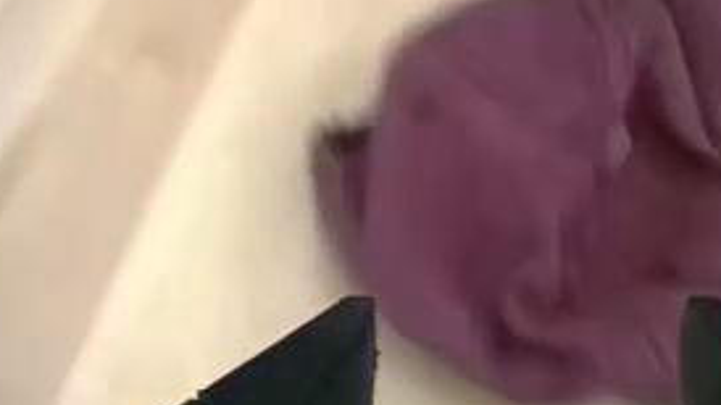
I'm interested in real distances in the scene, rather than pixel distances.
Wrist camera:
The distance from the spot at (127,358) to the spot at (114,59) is eleven centimetres.
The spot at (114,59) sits thirty-two centimetres from the camera.
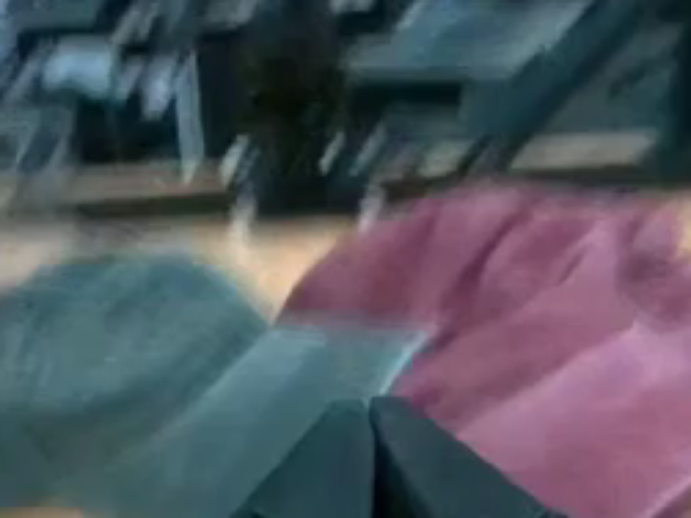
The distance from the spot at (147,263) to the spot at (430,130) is thirty-six centimetres.
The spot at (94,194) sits eighty centimetres from the camera.
